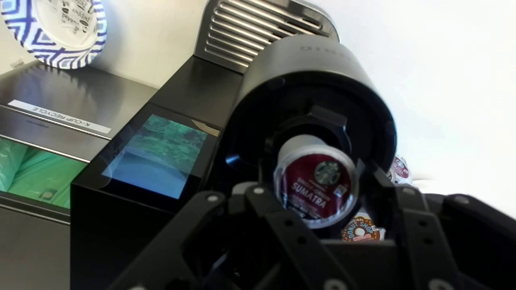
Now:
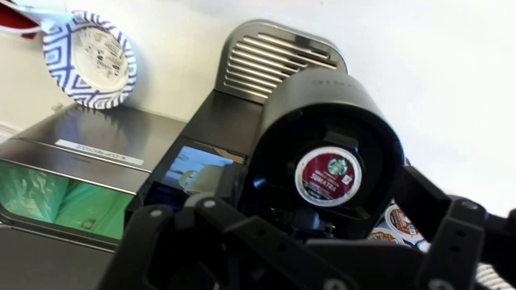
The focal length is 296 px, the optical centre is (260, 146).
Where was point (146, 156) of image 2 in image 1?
[114, 124]
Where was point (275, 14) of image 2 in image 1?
out of view
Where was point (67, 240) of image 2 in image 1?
[23, 211]
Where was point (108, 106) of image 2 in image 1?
[74, 66]
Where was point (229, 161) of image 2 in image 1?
[202, 133]
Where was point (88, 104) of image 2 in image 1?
[51, 63]
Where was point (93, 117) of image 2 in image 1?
[57, 78]
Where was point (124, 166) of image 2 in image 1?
[88, 134]
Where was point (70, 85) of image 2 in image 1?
[31, 40]
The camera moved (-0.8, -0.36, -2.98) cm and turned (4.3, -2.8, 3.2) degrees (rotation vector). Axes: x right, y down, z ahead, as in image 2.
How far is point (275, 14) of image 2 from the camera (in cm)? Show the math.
Same point in image 1: out of view, so can't triangulate
Estimated depth ≈ 45.1 cm
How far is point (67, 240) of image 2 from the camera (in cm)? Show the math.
Same point in image 1: (23, 211)
Lens distortion: small
Without the rotation = (23, 211) rotated by (-4.3, 2.8, -3.2) degrees = (46, 244)
Parallax in x = 46 − 67 = -21 px
Pixels from centre = 46 − 260 = -214 px
Depth = (focal length × move right − pixels from centre × move ahead) / parallax = (296 × (-0.8) − (-214) × (-2.98)) / (-21) = (-236.8 − 637.72) / (-21) = -874.52 / (-21) = 41.6 cm
